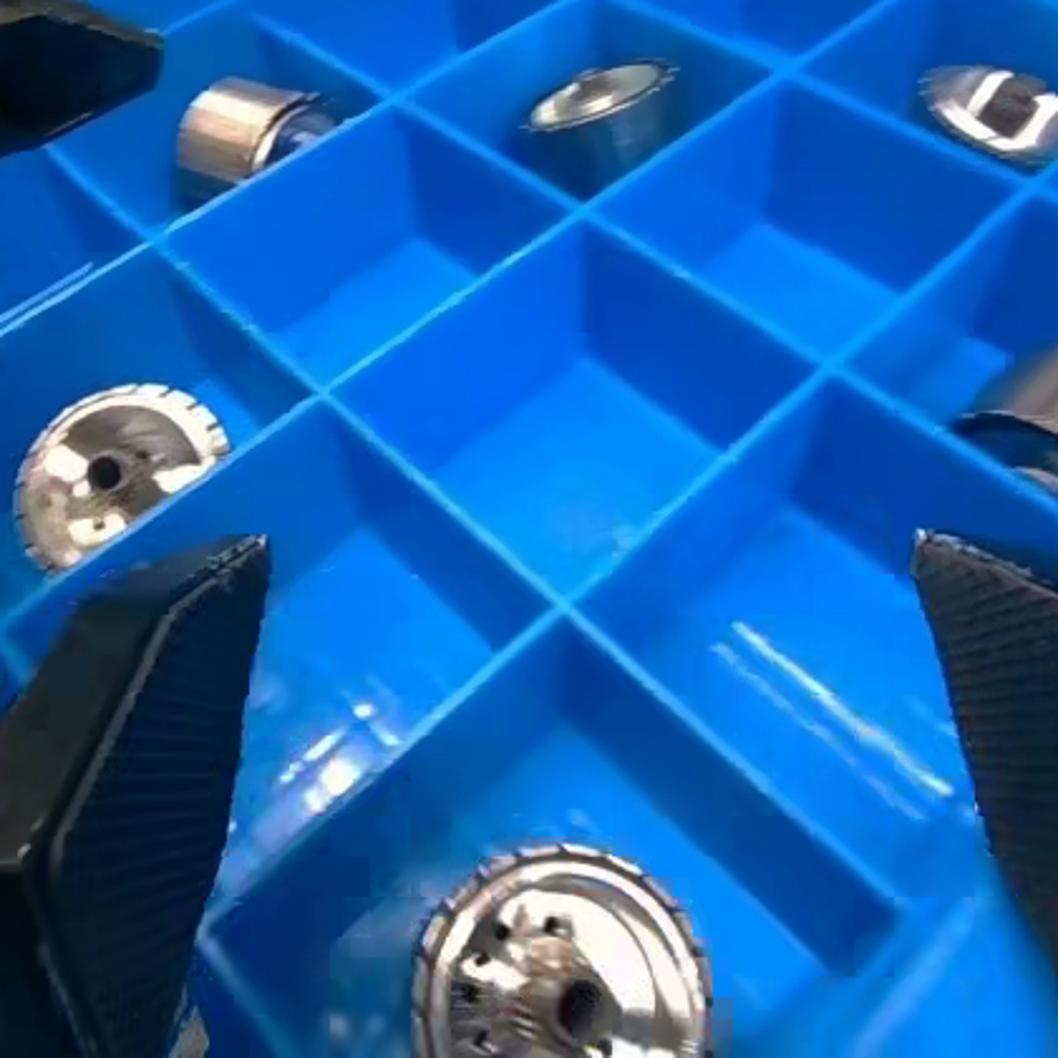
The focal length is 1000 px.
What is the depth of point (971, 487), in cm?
14.7
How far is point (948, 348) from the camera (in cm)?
19.0
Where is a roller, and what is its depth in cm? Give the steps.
Pixel: (560, 968)
Endpoints: (416, 950), (701, 950)
Size in the image = 701 − 416 = 285 px
Actual size ≈ 3.6 cm
Distance from the camera = focal length × actual size ÷ size in the image = 1000 × 3.6 ÷ 285 = 12.6 cm
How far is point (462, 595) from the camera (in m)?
0.166
